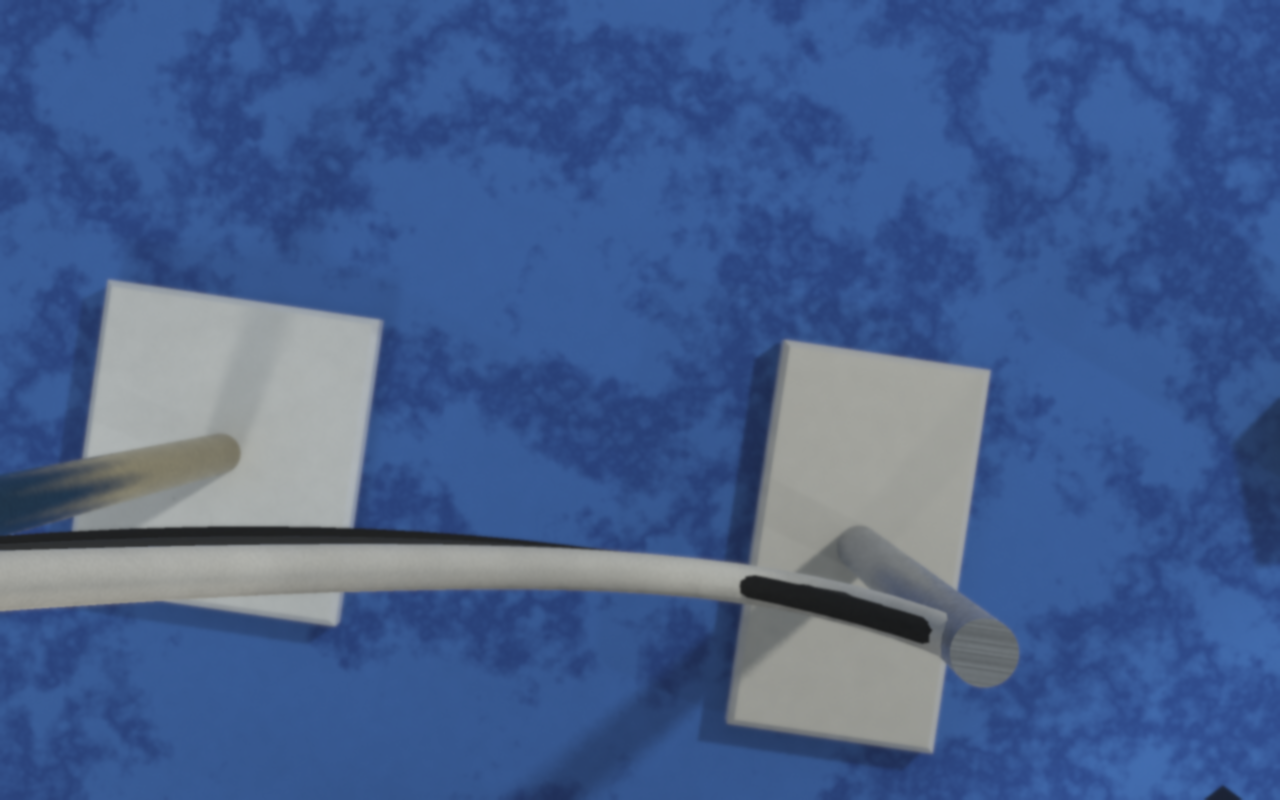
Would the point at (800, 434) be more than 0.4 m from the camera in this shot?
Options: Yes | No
Yes
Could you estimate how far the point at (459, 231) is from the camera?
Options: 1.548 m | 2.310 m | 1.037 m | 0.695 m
0.695 m
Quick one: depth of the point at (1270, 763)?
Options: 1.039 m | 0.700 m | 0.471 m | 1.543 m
0.700 m
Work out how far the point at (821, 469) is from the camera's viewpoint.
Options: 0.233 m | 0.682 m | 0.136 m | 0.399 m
0.682 m
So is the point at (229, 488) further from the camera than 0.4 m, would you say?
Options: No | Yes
Yes
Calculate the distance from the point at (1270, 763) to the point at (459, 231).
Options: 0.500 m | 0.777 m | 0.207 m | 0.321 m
0.321 m
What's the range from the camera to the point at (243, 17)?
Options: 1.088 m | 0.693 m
0.693 m
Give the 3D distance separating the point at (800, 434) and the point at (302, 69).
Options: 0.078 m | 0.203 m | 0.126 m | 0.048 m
0.203 m
